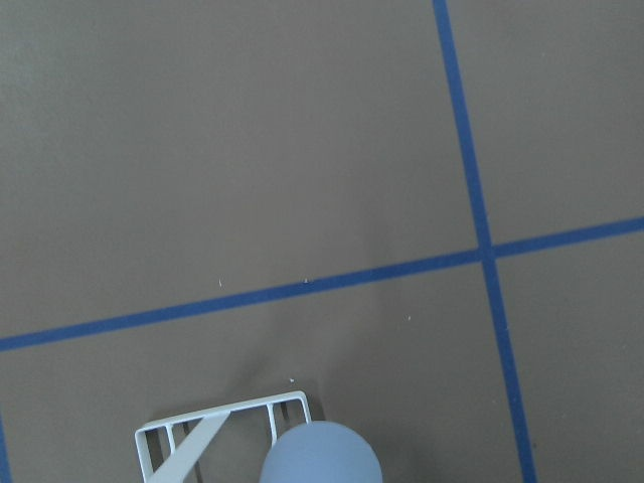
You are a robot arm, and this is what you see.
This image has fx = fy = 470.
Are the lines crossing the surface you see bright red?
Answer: No, they are blue
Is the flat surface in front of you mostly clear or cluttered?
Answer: Mostly clear
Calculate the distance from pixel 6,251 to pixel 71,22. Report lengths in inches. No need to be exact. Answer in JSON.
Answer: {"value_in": 8}
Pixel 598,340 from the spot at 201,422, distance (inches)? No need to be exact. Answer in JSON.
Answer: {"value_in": 12}
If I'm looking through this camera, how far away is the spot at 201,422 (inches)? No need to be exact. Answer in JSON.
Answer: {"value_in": 13}
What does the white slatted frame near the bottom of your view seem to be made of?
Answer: It seems to be made of plastic.
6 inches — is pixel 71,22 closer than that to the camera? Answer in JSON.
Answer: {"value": false}
